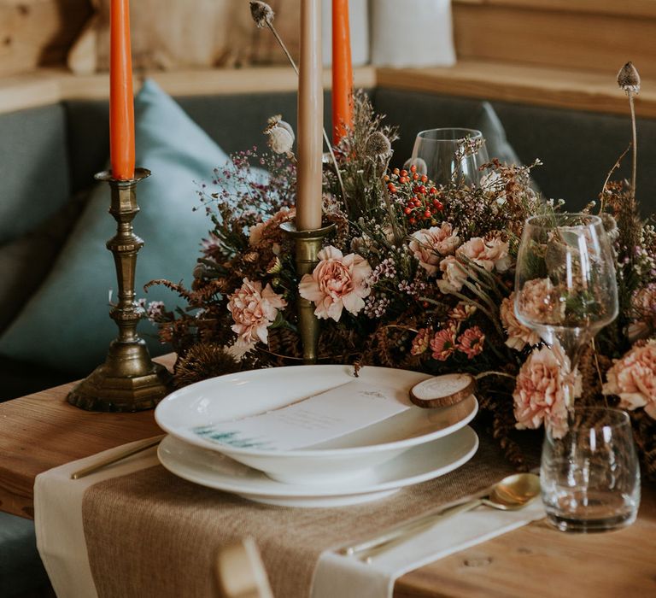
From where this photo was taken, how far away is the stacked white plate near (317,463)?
approximately 1.19 meters
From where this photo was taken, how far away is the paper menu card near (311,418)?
approximately 1.28 meters
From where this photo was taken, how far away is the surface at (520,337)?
approximately 1.26 meters
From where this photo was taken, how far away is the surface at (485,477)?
approximately 1.25 meters
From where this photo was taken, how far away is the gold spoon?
approximately 1.21 meters
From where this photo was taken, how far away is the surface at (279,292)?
approximately 1.43 meters
